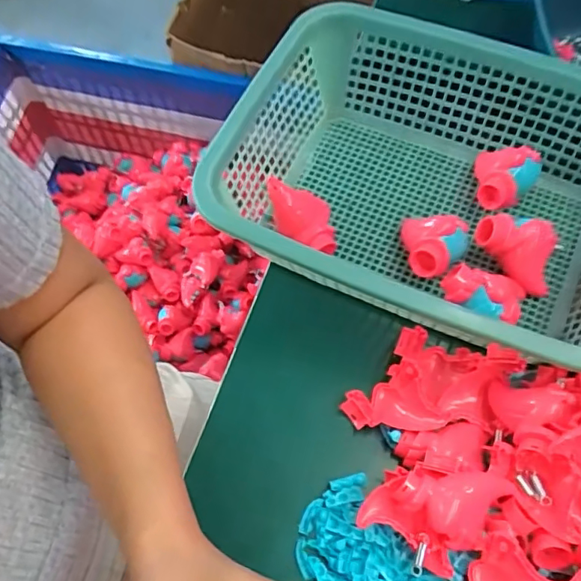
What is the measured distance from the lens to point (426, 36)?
50.4cm

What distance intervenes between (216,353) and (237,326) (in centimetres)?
7.8

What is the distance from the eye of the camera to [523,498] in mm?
347

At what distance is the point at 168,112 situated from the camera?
1102 mm

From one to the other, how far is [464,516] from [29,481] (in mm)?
293

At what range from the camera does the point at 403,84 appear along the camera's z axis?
53.6 centimetres

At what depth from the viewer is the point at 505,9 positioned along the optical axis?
636 mm

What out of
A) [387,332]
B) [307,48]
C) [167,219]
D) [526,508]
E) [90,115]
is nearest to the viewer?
[526,508]

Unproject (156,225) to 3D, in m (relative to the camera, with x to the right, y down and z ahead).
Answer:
(-0.245, -0.111, 0.989)

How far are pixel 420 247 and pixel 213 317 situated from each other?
1.891 ft

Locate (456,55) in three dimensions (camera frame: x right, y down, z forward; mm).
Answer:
(144, -199, 498)

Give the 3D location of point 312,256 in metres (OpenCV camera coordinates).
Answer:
(0.016, -0.022, 0.387)

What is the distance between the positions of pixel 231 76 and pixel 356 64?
21.11 inches

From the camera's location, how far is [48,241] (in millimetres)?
298

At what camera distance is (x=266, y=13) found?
1.25 metres

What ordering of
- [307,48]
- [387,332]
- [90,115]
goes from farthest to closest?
[90,115] → [307,48] → [387,332]

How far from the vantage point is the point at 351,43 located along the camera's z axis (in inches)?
20.51

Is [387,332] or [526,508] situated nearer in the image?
[526,508]

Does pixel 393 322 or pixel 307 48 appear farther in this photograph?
pixel 307 48

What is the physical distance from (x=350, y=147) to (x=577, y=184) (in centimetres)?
21.8

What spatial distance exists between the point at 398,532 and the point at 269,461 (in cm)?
11.9

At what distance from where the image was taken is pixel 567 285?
0.47m

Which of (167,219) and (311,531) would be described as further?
(167,219)
